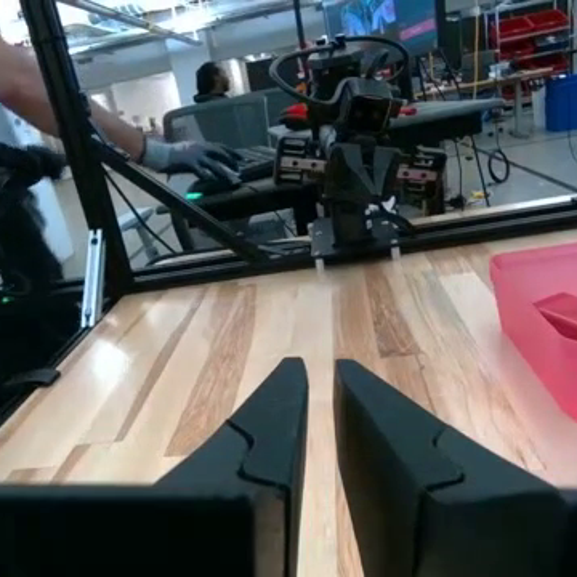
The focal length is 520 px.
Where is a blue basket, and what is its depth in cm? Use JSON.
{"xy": [568, 88], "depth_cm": 531.3}
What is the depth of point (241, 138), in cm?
212.6
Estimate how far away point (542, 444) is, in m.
0.342
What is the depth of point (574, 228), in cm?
71.7
